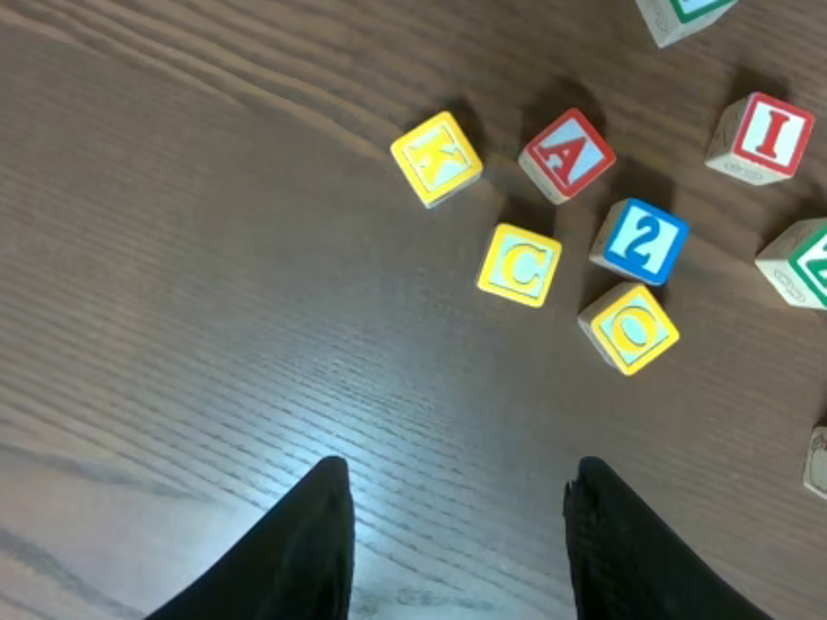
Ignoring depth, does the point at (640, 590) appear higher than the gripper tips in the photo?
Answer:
No.
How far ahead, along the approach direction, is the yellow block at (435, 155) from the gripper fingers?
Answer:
The yellow block at (435, 155) is 19 cm ahead.
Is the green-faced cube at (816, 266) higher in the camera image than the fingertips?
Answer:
Yes.
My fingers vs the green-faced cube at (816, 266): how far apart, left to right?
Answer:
Best guess: 16 cm right.
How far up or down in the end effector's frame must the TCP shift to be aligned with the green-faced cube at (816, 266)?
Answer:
It's 5 cm down in the gripper's frame.
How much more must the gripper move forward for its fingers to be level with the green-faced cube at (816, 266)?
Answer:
18 cm more.
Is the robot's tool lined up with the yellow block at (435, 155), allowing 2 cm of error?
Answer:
Yes
